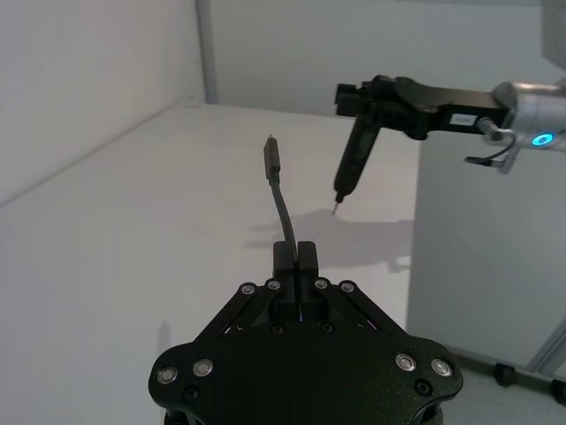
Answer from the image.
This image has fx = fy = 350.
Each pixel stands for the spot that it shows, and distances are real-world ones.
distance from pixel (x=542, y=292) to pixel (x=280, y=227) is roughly 0.867 m
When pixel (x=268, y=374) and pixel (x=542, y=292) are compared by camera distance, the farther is pixel (x=542, y=292).
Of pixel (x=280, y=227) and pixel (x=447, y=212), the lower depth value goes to pixel (x=280, y=227).
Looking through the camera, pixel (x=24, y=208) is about 0.446 m away.
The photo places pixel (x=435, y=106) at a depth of 0.286 m.
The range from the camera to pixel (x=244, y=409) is 0.086 m.
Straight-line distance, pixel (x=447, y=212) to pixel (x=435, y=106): 0.660 m.
